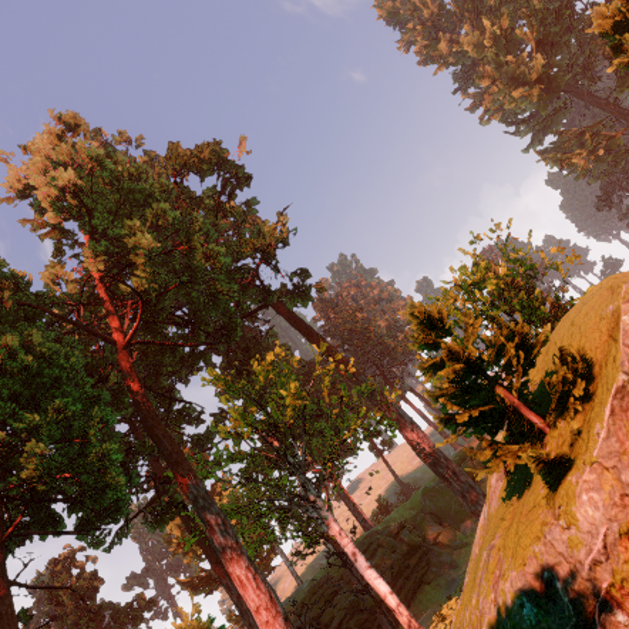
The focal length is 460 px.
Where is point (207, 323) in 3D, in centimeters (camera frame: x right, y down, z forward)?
(-688, 58, 3122)

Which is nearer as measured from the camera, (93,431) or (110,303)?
(93,431)

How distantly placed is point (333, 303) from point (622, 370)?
6067 centimetres

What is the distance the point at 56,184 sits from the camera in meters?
26.0

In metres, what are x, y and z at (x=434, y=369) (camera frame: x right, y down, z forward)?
(2.56, 1.14, 9.30)

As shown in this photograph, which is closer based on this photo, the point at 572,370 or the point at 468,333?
the point at 572,370

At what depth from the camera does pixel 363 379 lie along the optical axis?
108ft

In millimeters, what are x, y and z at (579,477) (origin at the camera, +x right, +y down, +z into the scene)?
(3842, 2345, 6192)

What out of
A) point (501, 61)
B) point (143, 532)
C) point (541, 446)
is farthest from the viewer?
point (143, 532)

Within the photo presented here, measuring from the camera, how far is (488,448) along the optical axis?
8008 mm

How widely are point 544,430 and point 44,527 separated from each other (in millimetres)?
18942

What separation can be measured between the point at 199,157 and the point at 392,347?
35.3 m

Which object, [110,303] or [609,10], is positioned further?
[110,303]

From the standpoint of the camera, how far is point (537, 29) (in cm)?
5442

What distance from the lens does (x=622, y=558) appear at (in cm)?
541

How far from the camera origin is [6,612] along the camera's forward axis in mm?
14614

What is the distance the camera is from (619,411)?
6.09 meters

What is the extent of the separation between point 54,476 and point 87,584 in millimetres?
36958

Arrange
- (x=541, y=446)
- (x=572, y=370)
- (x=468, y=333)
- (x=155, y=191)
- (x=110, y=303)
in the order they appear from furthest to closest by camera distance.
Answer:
(x=155, y=191)
(x=110, y=303)
(x=468, y=333)
(x=541, y=446)
(x=572, y=370)

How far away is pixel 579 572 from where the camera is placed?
572cm

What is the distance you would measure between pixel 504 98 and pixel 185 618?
7107 cm

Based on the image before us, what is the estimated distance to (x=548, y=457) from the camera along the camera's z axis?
6415mm

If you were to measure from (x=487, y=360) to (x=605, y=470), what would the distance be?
2.88 m
